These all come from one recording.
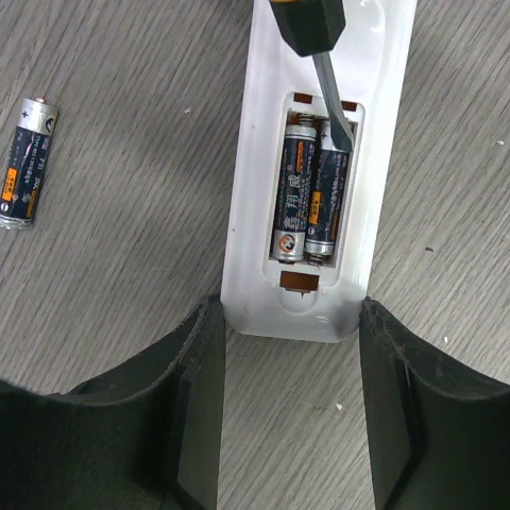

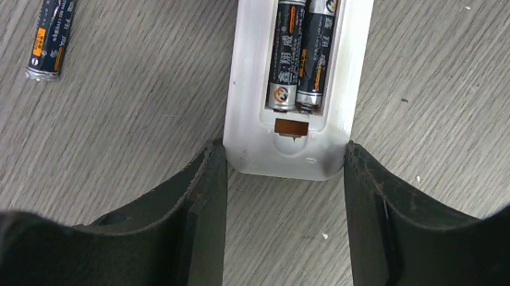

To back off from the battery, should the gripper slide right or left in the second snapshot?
right
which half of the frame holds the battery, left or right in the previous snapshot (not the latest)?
left
